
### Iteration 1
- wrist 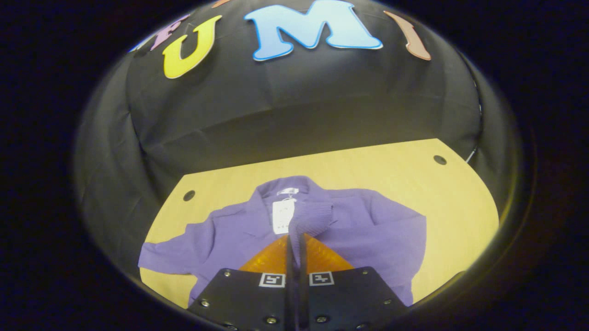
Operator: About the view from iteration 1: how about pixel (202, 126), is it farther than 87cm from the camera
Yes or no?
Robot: No

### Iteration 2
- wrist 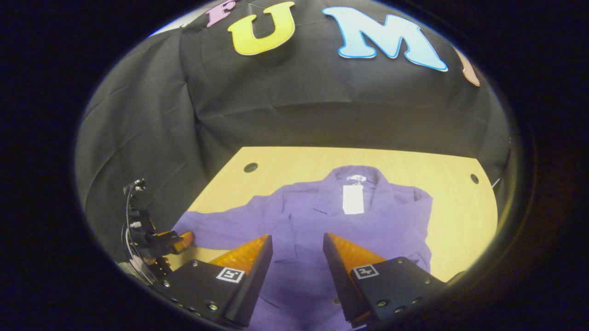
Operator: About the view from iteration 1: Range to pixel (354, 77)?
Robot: Looks like 32.5cm.
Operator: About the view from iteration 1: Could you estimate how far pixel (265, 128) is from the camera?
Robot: Pixel (265, 128) sits about 45.8cm away.
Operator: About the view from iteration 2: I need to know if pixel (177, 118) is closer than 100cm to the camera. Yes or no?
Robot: Yes
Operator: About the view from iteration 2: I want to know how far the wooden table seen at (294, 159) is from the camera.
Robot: The wooden table seen at (294, 159) sits about 51.2cm away.
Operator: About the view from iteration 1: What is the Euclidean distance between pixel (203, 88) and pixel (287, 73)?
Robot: Roughly 28.1cm in a straight line.
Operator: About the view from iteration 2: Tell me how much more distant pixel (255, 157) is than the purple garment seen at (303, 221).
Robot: by 26.3cm
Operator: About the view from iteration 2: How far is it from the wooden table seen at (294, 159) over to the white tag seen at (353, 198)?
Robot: About 26.4cm.
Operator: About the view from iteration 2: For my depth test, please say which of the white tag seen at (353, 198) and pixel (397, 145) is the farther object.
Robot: That's pixel (397, 145).
